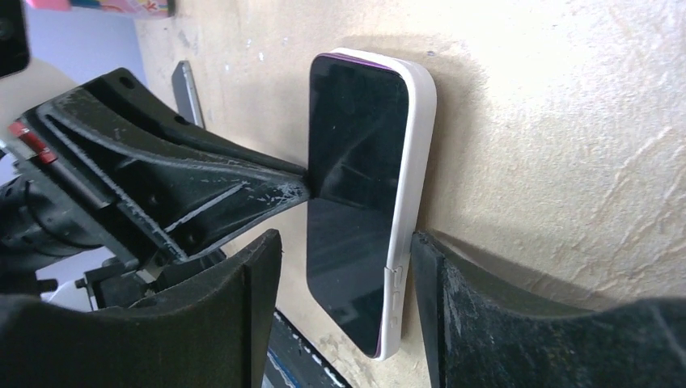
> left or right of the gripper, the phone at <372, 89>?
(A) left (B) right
B
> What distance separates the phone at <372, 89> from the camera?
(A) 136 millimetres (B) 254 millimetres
A
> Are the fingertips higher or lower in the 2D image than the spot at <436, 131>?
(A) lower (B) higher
A
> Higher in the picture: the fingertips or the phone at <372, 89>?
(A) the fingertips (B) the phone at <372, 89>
B
